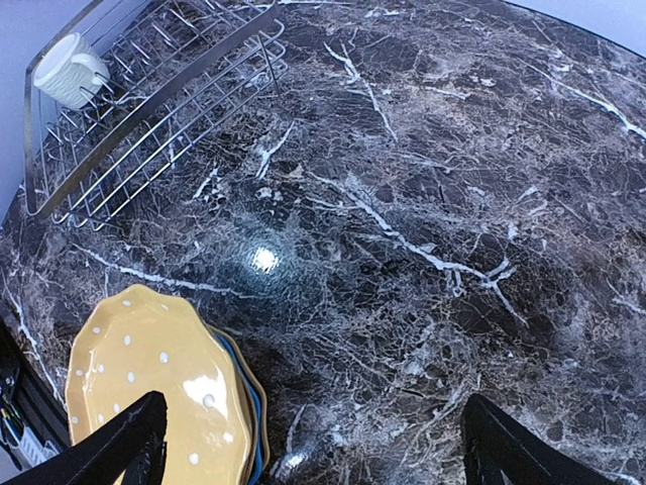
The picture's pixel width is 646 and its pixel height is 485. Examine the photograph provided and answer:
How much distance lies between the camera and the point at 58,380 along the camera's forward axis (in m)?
0.318

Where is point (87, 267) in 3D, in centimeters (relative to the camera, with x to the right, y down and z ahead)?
(-27.1, 2.9, 35.3)

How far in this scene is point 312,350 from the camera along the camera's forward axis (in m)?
0.266

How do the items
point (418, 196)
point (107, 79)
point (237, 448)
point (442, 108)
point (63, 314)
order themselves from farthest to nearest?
1. point (107, 79)
2. point (63, 314)
3. point (442, 108)
4. point (418, 196)
5. point (237, 448)

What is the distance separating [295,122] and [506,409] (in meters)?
0.324

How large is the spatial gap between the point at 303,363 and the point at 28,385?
15.44 inches

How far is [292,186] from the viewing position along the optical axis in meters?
0.315

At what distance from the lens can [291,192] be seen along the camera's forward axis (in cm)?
31.4

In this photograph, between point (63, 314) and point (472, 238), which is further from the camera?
point (63, 314)

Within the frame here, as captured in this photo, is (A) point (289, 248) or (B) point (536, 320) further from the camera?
(A) point (289, 248)

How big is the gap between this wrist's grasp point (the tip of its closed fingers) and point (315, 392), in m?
0.174

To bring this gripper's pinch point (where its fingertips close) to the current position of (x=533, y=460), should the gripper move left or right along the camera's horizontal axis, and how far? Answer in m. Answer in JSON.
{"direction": "right", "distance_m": 0.048}

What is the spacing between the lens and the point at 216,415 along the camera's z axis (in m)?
0.201

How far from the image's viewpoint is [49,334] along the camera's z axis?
13.41 inches

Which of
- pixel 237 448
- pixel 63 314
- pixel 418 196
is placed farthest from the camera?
pixel 63 314

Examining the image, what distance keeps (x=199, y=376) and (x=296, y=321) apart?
0.305 feet

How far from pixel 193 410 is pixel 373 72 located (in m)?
0.355

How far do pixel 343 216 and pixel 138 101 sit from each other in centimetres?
35.2

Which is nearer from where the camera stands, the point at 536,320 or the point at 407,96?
the point at 536,320

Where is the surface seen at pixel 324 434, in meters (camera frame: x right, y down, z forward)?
(0.008, 0.150, 0.243)

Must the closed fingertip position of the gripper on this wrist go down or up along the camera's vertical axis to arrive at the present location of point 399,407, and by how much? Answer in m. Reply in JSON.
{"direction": "down", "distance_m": 0.072}

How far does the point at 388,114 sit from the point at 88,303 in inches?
15.16

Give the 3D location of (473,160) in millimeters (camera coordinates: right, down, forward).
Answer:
(143, -74, 281)

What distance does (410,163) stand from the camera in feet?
0.966

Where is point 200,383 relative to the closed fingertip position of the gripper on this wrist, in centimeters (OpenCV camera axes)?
(-7.7, 4.2, 11.8)

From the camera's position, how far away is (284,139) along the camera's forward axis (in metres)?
0.334

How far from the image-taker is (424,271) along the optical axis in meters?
0.264
